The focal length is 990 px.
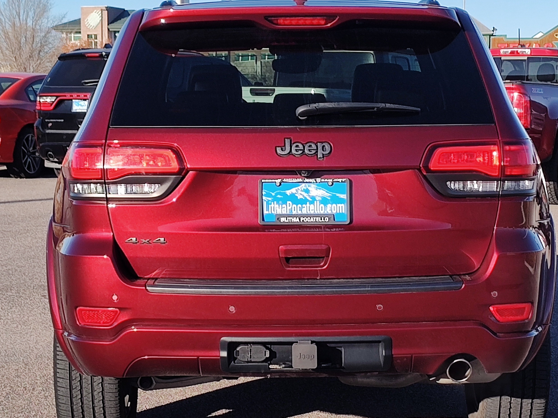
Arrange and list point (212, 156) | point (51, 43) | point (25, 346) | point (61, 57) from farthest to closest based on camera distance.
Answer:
1. point (51, 43)
2. point (61, 57)
3. point (25, 346)
4. point (212, 156)

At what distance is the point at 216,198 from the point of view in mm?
3272

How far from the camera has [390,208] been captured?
3.27m

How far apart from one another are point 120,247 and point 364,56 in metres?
1.10

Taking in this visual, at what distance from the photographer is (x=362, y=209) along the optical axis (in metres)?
3.27

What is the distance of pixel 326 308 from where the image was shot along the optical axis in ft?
10.6

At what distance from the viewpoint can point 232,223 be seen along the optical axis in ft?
10.7

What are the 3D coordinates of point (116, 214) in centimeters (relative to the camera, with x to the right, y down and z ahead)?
(-54, 2, 330)

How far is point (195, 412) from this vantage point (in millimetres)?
4347

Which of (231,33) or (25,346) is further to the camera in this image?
(25,346)

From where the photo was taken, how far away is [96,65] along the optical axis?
565 inches

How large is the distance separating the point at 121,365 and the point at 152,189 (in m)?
0.62

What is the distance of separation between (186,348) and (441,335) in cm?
85

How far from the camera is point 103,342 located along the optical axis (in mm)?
3334

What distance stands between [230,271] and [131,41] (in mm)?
936

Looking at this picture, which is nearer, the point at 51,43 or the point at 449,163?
the point at 449,163

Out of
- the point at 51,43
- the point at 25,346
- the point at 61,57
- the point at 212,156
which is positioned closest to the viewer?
the point at 212,156

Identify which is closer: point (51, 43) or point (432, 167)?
point (432, 167)

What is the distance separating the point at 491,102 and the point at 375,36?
1.58 ft

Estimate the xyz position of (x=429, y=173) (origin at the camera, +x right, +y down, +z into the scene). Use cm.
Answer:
(50, -12, 328)

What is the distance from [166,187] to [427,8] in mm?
1163

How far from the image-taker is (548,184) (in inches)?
465

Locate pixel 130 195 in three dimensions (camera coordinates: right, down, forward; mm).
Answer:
(-494, -46, 3294)
